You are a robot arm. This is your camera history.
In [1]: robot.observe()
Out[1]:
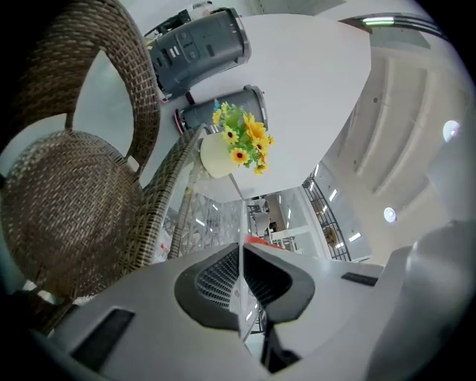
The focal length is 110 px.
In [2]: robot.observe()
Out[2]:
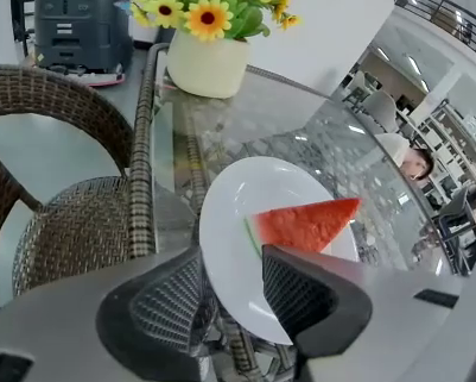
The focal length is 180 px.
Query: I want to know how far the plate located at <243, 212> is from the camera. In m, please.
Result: ~0.14 meters
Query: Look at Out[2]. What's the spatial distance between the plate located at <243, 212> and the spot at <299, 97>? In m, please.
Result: ~0.36 meters
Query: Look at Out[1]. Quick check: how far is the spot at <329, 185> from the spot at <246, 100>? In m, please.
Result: ~6.95 meters
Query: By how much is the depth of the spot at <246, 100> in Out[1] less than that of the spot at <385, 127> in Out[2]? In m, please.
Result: 0.39 meters
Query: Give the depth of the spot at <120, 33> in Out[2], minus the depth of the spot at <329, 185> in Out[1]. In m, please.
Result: -4.80 meters
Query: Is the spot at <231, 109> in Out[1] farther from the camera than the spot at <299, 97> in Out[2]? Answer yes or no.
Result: no
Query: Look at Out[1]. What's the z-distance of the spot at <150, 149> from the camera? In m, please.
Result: ~0.27 meters
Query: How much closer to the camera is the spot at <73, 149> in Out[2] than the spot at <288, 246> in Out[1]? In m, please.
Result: 3.34 meters
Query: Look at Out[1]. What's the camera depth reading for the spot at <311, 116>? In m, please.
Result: ~1.62 meters
